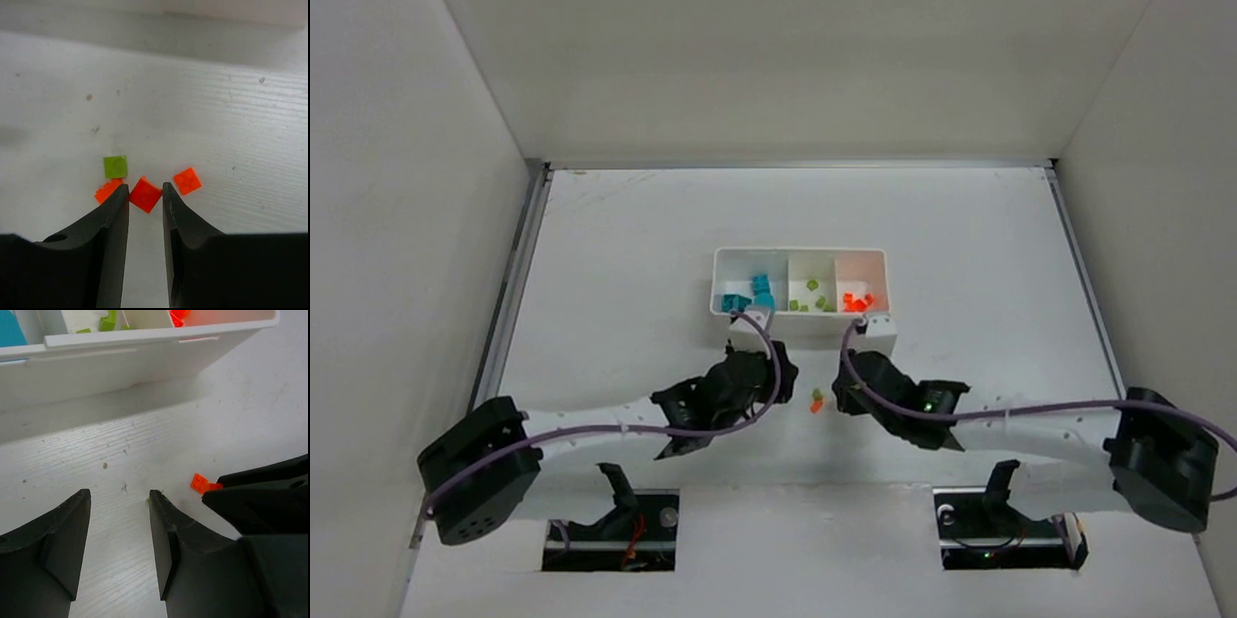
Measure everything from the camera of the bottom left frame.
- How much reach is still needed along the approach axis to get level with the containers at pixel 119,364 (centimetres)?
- 11.1 cm.
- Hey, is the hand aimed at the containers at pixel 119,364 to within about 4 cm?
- Yep.
